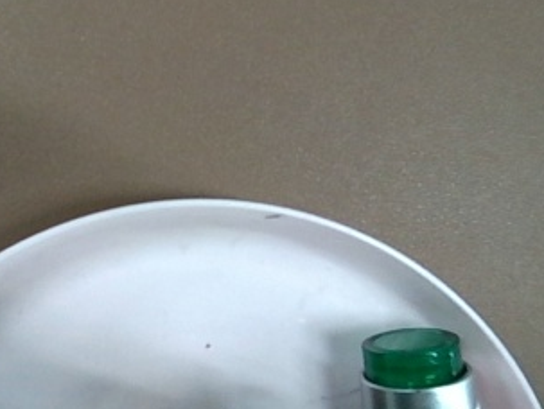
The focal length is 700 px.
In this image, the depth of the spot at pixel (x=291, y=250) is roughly 0.178m.
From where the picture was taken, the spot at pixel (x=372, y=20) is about 0.187m away.
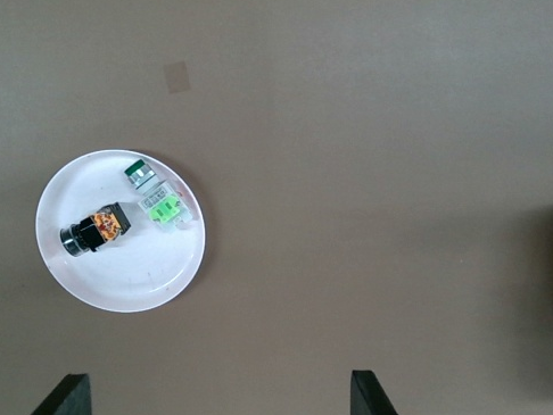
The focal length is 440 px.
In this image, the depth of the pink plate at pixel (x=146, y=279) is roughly 0.502m.
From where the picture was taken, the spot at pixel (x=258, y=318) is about 0.522m away.
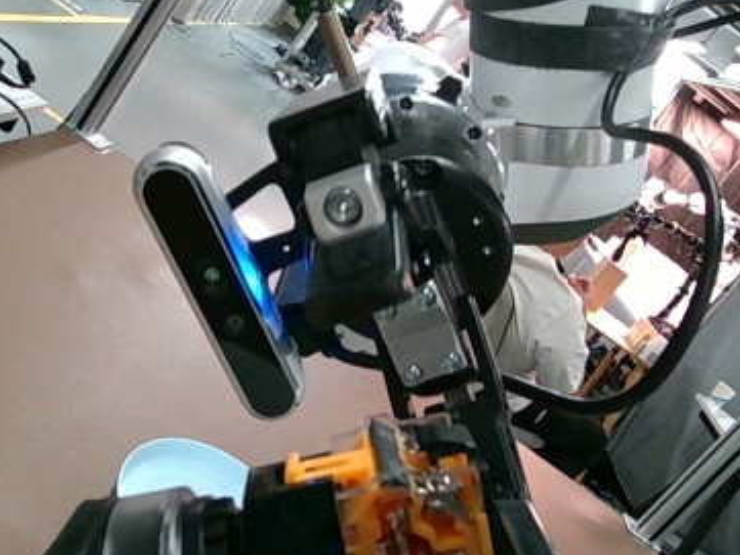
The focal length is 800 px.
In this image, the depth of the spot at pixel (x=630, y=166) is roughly 0.410m.
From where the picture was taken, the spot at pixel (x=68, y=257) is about 0.962m away.
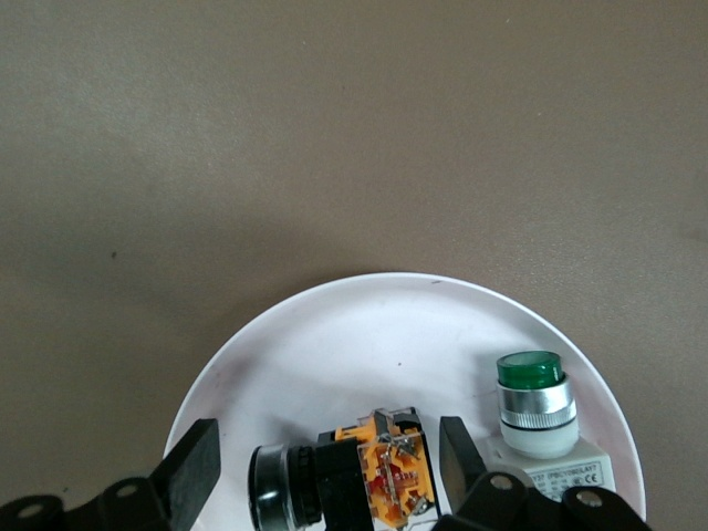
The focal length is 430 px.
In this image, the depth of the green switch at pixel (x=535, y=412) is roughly 0.152m.
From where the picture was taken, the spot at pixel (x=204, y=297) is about 0.182m away.
